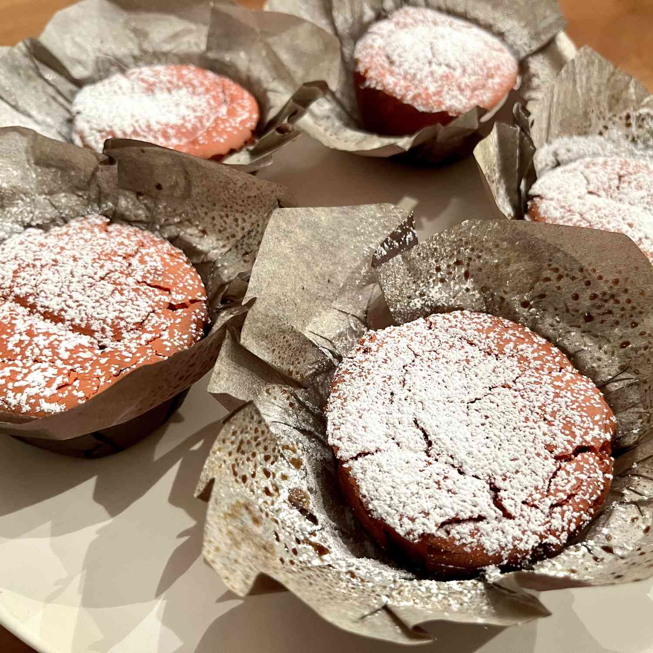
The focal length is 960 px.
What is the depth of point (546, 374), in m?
0.249
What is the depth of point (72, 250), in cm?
27.6
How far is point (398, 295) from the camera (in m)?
0.266
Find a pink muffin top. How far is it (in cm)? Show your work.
Location: (166, 110)
Edges: (72, 108), (258, 113)
Apparent span = sqrt((258 - 72)**2 + (113 - 108)**2) = 186 px
Physical span ~ 6.4 cm
Depth = focal length * physical span / apparent span = 960 * 6.4 / 186 = 33.0 cm
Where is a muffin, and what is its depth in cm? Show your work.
Location: (467, 444)
Edges: (330, 395), (607, 493)
Apparent span = sqrt((607 - 330)**2 + (493 - 395)**2) = 294 px
Physical span ~ 7.3 cm
Depth = focal length * physical span / apparent span = 960 * 7.3 / 294 = 23.8 cm
